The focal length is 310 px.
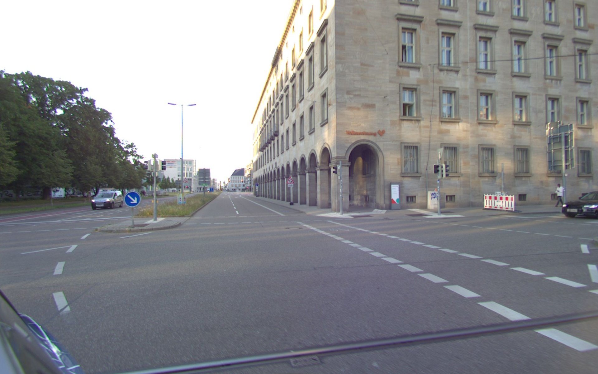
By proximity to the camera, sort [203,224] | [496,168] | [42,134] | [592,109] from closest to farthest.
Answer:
[203,224] < [496,168] < [592,109] < [42,134]

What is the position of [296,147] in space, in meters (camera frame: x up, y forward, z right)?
(4.10, 33.78, 0.21)

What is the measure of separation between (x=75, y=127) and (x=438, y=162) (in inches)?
1937

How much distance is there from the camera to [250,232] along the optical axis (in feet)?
40.2

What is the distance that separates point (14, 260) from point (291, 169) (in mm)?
30139

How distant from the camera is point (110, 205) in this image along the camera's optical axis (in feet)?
99.5

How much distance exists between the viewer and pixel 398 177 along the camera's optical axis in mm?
22567

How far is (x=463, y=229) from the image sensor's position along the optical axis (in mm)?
12602

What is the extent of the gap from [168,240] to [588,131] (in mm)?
34070

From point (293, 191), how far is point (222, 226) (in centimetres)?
2157

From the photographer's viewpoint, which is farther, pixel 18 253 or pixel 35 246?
pixel 35 246

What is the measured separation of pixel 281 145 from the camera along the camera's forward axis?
4260 cm

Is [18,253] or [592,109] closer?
[18,253]

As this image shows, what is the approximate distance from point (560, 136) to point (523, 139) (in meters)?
2.37

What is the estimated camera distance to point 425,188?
23.0 m

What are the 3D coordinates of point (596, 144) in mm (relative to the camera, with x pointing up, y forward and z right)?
(3449, 26710, 26013)

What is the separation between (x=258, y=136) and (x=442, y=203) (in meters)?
55.3

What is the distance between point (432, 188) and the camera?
2318cm

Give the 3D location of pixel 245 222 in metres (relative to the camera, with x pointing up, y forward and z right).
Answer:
(-1.92, 16.87, -2.63)

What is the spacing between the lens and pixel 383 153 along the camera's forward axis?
73.3 feet

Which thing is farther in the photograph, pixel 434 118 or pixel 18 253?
pixel 434 118

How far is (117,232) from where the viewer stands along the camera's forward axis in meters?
11.9

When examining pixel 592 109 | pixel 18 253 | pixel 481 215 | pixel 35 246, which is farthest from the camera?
pixel 592 109
